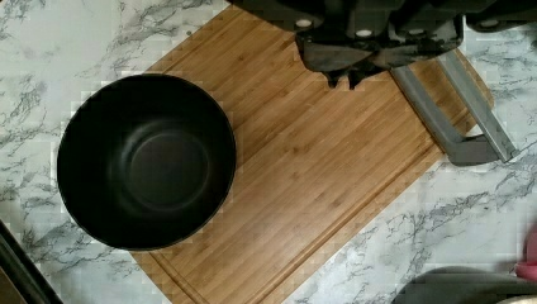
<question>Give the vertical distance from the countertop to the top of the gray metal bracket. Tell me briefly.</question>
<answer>It reaches 3.0 inches.</answer>
